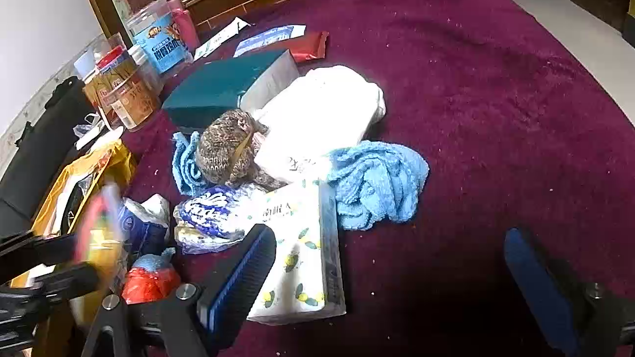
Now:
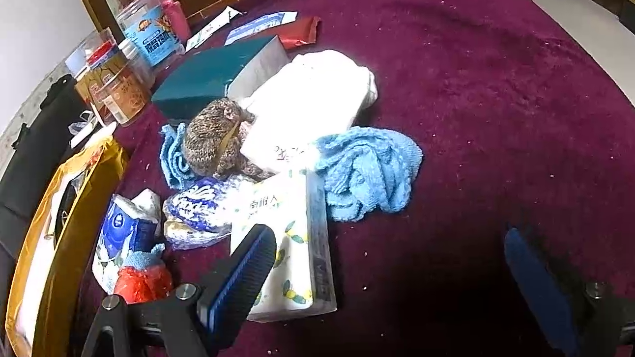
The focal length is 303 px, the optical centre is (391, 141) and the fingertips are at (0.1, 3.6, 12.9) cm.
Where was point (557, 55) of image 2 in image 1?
[557, 73]
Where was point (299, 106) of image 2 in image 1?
[311, 120]
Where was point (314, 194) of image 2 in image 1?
[327, 203]
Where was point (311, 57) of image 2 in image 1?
[322, 72]
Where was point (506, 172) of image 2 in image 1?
[506, 188]
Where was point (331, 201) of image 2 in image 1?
[341, 211]
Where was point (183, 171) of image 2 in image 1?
[194, 178]
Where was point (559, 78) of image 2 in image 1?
[559, 96]
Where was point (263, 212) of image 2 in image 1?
[276, 220]
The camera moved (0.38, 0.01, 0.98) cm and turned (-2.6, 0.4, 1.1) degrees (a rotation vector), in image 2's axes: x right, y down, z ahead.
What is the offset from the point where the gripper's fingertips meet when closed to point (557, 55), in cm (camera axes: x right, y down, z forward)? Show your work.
Match in image 1: (557, 73)
Lens distortion: too large to triangulate
Estimated depth: about 22.6 cm
Right of the camera: about 14.3 cm
Down from the camera: about -7.4 cm
Offset = (right, down, depth) - fingertips = (14.3, -7.4, 22.6) - (0.1, 3.6, 12.9) = (14.2, -11.0, 9.7) cm
Between the fingers? no
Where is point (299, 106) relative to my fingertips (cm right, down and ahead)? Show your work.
Match in image 1: (311, 120)
Lens distortion: small
Corrected for the turn = (311, 120) rotated by (2.6, -0.4, -1.1) degrees = (308, 108)
Shift in x = 308 - 299 = 9 px, too small to triangulate
Estimated depth: about 18.2 cm
Right of the camera: about -5.8 cm
Down from the camera: about -2.2 cm
Offset = (right, down, depth) - fingertips = (-5.8, -2.2, 18.2) - (0.1, 3.6, 12.9) = (-5.9, -5.8, 5.3) cm
Between the fingers? no
